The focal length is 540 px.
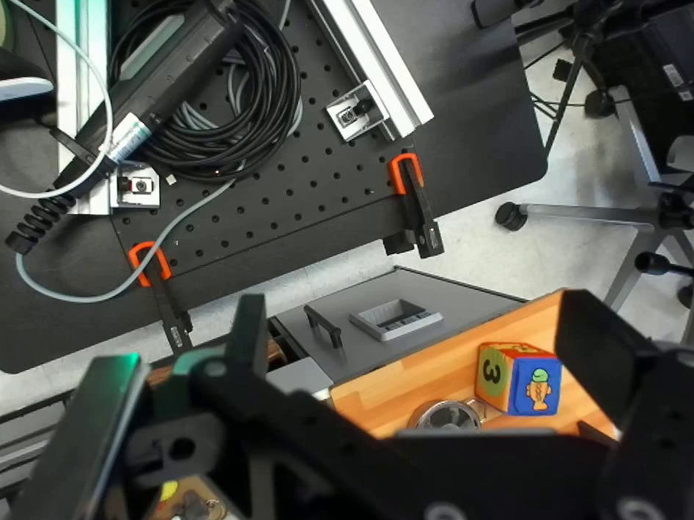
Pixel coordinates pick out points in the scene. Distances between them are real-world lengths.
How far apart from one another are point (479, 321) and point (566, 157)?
0.84 metres

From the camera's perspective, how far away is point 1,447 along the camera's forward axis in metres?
0.91

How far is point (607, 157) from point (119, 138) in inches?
53.54

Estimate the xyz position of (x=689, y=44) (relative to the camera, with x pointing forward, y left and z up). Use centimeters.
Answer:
(105.4, -65.4, 41.4)

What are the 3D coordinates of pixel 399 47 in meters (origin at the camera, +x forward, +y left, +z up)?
(0.562, -0.054, 0.222)

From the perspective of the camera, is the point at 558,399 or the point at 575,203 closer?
the point at 558,399

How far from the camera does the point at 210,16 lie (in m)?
0.44

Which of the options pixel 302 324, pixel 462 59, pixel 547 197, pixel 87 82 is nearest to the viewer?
pixel 87 82

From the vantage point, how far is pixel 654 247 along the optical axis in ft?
4.61

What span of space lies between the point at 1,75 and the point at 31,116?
65 millimetres

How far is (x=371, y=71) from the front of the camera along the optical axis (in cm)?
52.4

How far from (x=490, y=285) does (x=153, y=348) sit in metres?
0.84

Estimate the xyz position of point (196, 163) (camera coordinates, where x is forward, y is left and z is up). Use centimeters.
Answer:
(48.8, 13.8, 8.8)

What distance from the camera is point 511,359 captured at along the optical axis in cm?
67.4

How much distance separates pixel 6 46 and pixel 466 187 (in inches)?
18.17

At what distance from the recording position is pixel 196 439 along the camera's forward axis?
10.1cm

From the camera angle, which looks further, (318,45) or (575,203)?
(575,203)

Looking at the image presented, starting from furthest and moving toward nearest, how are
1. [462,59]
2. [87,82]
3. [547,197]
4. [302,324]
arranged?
[547,197]
[302,324]
[462,59]
[87,82]

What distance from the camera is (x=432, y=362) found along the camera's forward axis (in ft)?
2.39

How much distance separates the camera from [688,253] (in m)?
1.43

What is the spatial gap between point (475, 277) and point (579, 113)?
1.686ft

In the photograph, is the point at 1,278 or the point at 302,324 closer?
the point at 1,278

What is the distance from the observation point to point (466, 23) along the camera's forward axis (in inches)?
22.98
